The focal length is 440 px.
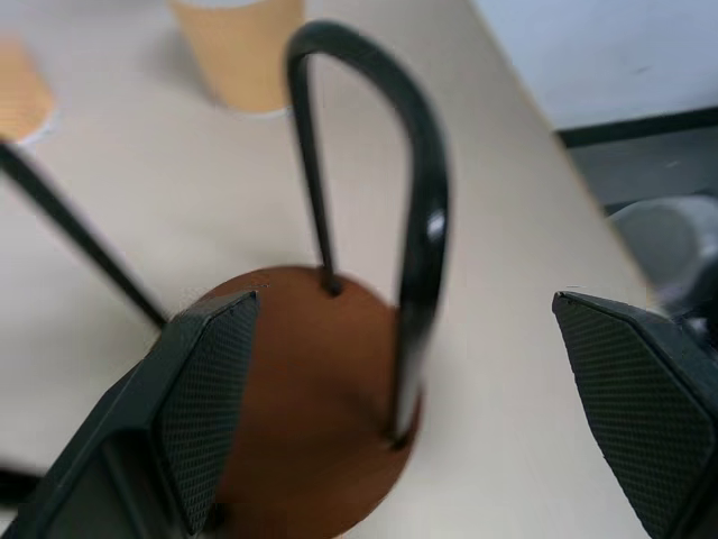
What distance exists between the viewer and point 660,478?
67mm

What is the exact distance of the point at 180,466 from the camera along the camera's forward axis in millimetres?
64

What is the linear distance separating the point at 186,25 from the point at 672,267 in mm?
346

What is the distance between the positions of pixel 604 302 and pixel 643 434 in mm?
27

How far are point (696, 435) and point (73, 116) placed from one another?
0.31 metres

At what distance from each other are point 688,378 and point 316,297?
13.2 centimetres

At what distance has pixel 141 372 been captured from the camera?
2.58 inches

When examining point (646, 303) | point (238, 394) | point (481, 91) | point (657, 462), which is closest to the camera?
point (657, 462)

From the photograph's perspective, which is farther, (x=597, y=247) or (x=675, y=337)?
(x=597, y=247)

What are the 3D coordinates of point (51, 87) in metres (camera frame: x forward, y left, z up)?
(0.269, 0.190, 0.114)

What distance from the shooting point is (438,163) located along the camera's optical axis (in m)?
0.07

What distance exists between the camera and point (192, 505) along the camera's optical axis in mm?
67

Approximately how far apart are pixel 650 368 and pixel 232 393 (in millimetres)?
72

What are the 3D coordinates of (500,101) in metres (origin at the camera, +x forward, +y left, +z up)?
(0.256, -0.082, 0.098)

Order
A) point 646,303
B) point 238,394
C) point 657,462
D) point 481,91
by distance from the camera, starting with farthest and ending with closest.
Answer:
point 481,91, point 646,303, point 238,394, point 657,462

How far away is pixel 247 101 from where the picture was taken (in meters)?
0.24

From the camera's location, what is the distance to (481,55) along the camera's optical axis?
27.6 centimetres

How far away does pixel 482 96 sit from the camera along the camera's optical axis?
258 millimetres

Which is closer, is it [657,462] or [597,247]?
[657,462]

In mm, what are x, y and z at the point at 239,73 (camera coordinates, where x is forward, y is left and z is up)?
(222, 60, 100)

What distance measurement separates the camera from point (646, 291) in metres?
0.20

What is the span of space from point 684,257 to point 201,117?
33.5cm

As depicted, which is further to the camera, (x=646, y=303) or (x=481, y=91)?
(x=481, y=91)
